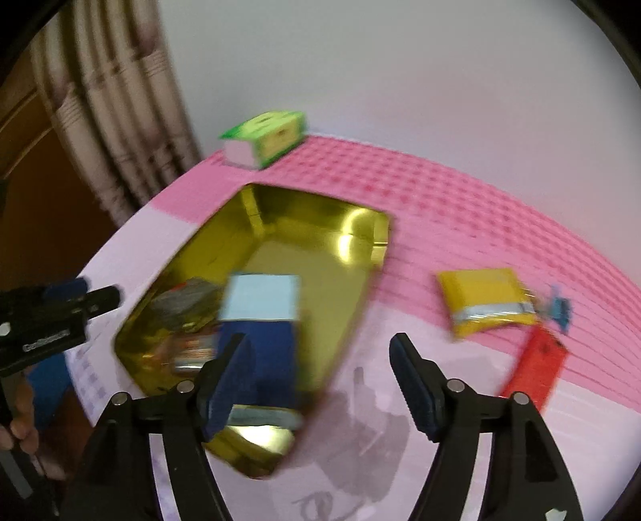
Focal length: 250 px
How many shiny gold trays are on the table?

Just one

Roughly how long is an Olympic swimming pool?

50 metres

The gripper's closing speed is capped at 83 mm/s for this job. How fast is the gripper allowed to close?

It may close at up to 83 mm/s.

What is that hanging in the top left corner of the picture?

It is a patterned curtain hanging in folds.

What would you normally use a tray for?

Holding or carrying things

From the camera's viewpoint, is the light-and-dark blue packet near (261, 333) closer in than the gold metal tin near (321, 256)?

yes

